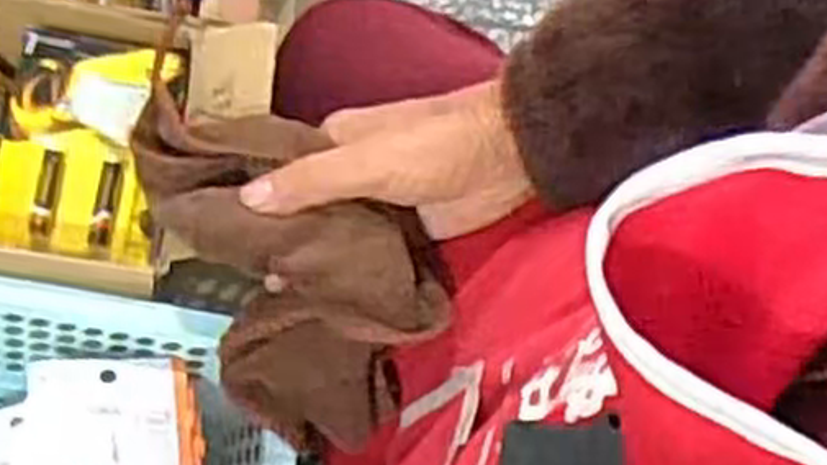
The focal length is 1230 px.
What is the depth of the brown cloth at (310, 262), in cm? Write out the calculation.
Opposite edges: (161, 82), (318, 441)
Physical size ≈ 17.9 cm
Size in pixels = √((318 − 161)² + (441 − 82)²) = 392 px
Distance = focal length × physical size ÷ size in pixels = 1230 × 17.9 ÷ 392 = 56.2 cm
